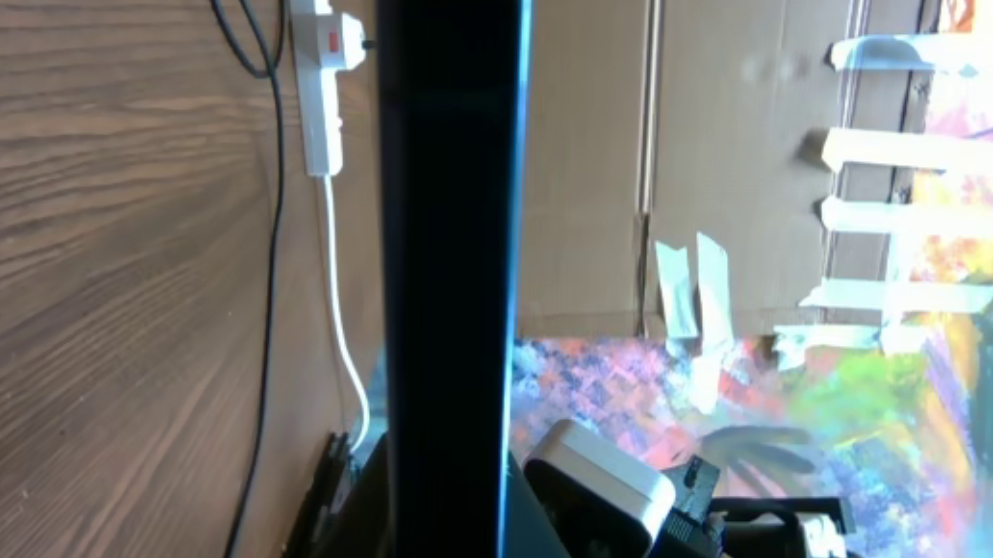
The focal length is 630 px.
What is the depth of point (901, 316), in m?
1.065
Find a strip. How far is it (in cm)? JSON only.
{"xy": [907, 297], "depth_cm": 105.5}
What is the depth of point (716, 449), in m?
1.147
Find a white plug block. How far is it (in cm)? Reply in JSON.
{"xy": [330, 50], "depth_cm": 56.6}
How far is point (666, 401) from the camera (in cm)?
111.9
